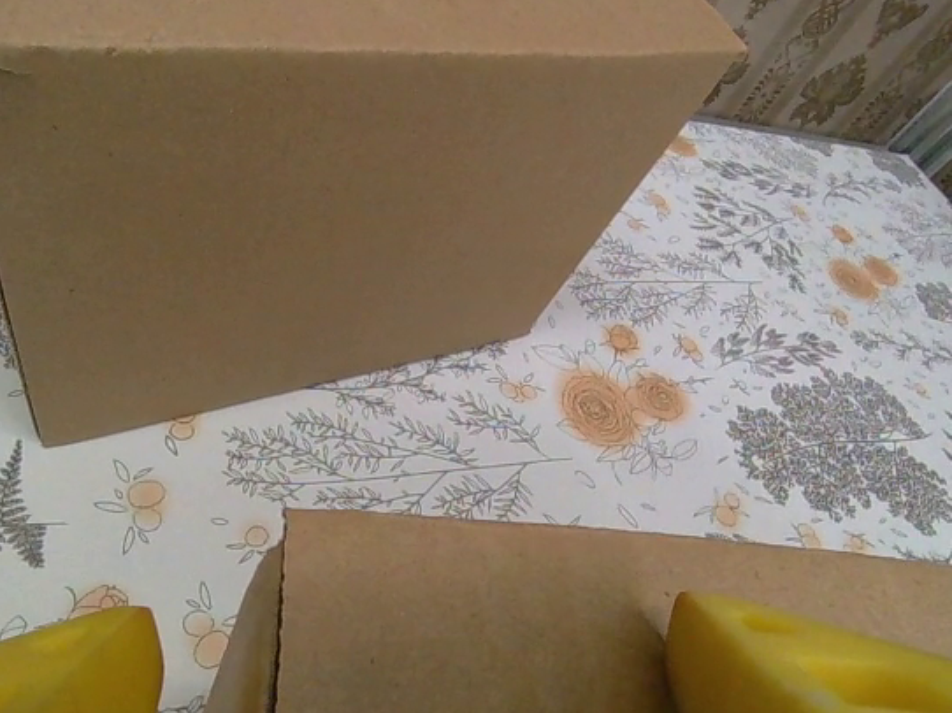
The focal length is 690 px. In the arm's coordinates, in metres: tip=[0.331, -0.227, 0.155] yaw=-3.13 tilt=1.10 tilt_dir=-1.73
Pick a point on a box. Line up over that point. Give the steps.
Box: pixel (478, 666)
Going straight down, the gripper lands at: (409, 634)
Error right in the image ~ 0.007 m
Error up in the image ~ -0.005 m
Image right, in the arm's axes = (cos(yaw), sin(yaw)) = (cos(-3.13), sin(-3.13)) = (-1.000, -0.012)
Image up, in the arm's axes = (-sin(yaw), cos(yaw)) = (0.012, -1.000)
Move = error right * image right + error up * image up = 0.007 * (-1.000, -0.012) + (-0.005) * (0.012, -1.000) = (-0.007, 0.005) m
Goal = tip + move = (0.331, -0.227) + (-0.007, 0.005) = (0.324, -0.222) m
Distance to move = sqrt((-0.007)**2 + 0.005**2) = 0.009 m
Lined up to begin with (within 0.02 m)? 0.009 < 0.02, so yes
